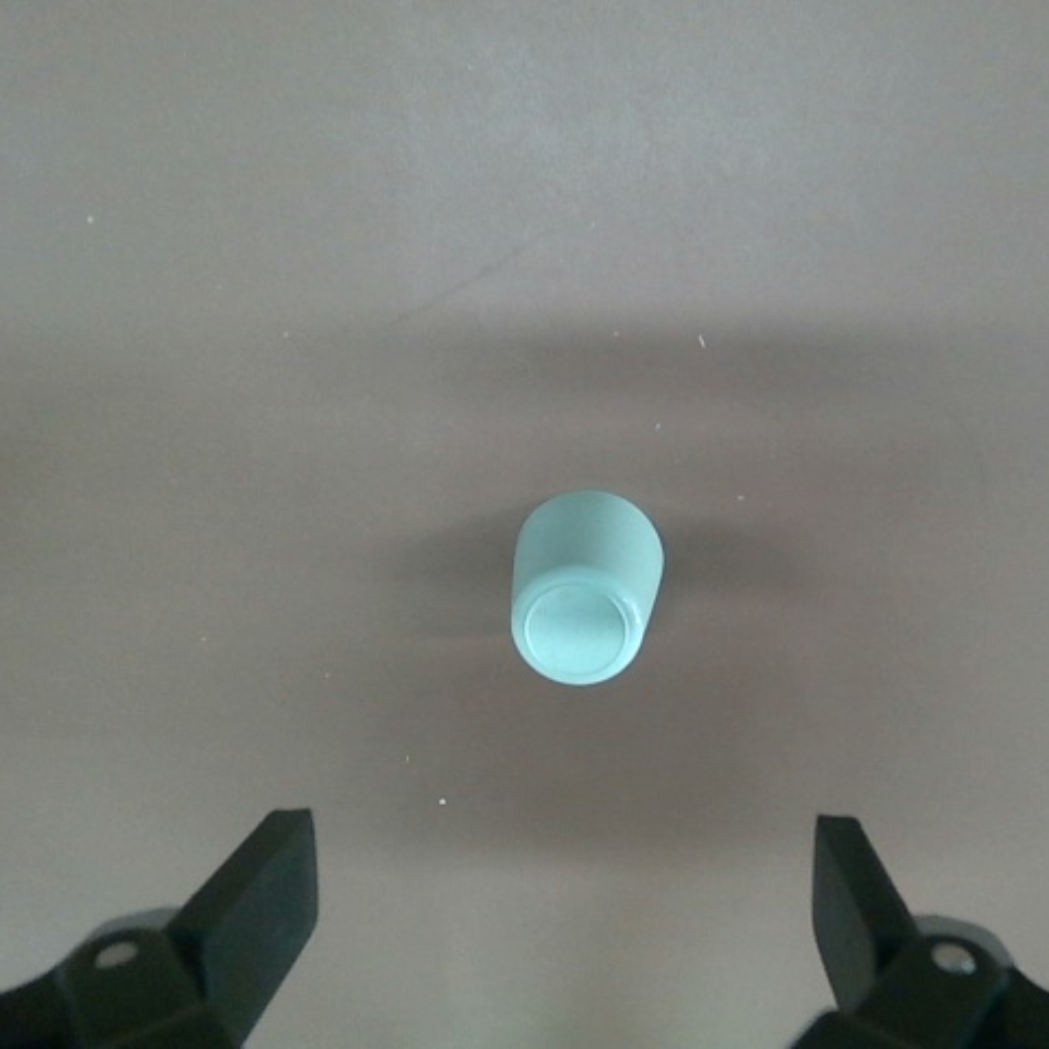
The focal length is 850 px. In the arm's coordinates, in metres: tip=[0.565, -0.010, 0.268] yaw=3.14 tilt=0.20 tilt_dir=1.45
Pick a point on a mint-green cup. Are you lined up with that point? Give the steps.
Mint-green cup: pixel (588, 558)
Going straight down, the gripper lands at: (615, 479)
Offset right in the image: about -0.010 m
Offset up in the image: about -0.017 m
Image right, in the arm's axes = (cos(yaw), sin(yaw)) = (cos(3.14), sin(3.14)) = (-1.000, 0.002)
Image up, in the arm's axes = (-sin(yaw), cos(yaw)) = (-0.002, -1.000)
Move = offset right * image right + offset up * image up = -0.010 * (-1.000, 0.002) + (-0.017) * (-0.002, -1.000) = (0.010, 0.017) m
Target = tip + move = (0.565, -0.010) + (0.010, 0.017) = (0.575, 0.007) m
Distance to move = sqrt(0.010^2 + 0.017^2) = 0.01972 m
Lined up (within 0.02 m)? 0.01972 < 0.02, so yes
